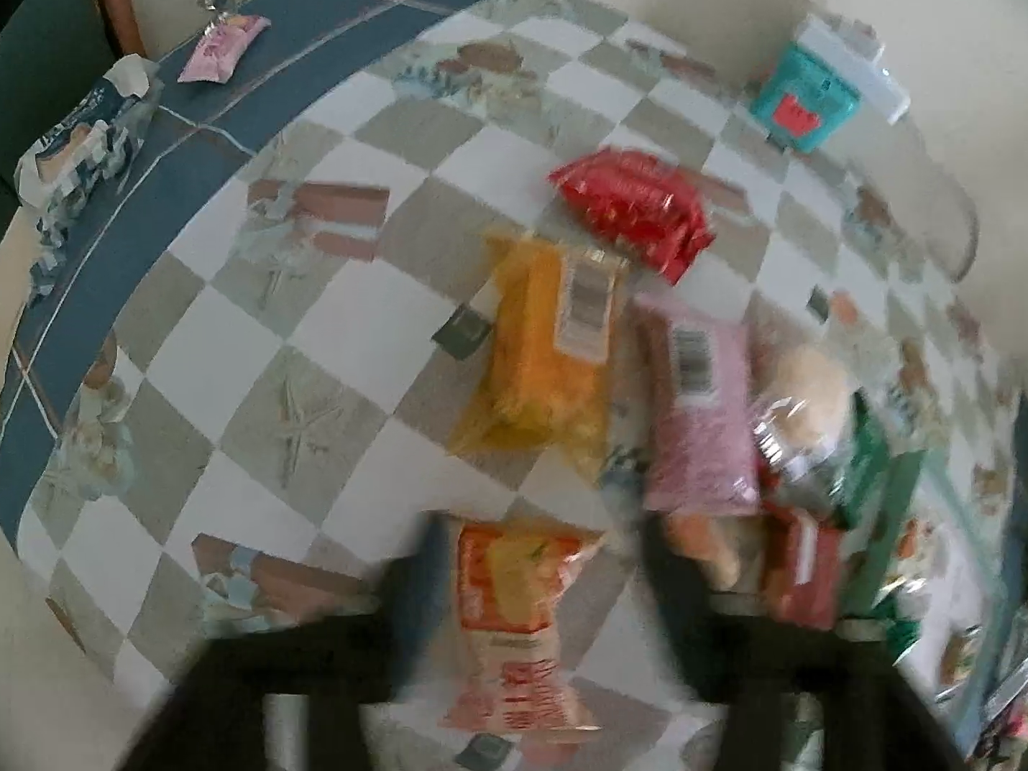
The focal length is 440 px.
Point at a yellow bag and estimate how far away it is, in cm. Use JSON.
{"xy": [549, 353], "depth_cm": 16.5}
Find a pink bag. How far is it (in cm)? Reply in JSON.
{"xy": [700, 411], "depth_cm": 18.4}
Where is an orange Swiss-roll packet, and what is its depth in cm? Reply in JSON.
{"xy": [517, 623], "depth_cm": 14.9}
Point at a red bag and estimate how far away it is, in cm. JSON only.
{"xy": [632, 210], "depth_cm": 21.3}
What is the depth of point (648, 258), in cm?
21.1
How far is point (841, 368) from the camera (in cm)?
20.4
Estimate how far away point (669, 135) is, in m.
0.27
